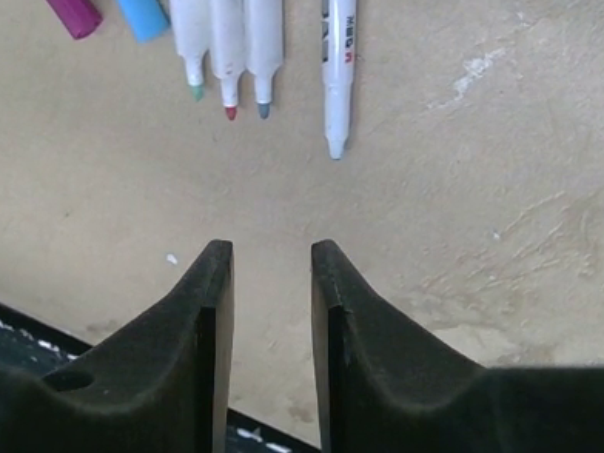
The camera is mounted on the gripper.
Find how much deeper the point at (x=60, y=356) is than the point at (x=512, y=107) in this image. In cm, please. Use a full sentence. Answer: Compared with the point at (x=512, y=107), the point at (x=60, y=356) is farther from the lens by 18.4 cm.
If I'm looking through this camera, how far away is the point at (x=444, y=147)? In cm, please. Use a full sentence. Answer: The range from the camera to the point at (x=444, y=147) is 22.1 cm.
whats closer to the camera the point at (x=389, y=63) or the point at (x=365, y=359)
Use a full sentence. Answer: Weighing the point at (x=389, y=63) against the point at (x=365, y=359) for camera distance, the nearer is the point at (x=365, y=359).
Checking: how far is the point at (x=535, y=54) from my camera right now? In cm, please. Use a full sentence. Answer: The distance from the camera to the point at (x=535, y=54) is 19.2 cm.
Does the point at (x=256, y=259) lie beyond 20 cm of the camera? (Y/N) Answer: Y.
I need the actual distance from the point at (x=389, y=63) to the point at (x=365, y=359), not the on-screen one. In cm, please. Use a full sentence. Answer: Taking depth into account, the point at (x=389, y=63) and the point at (x=365, y=359) are 14.4 cm apart.
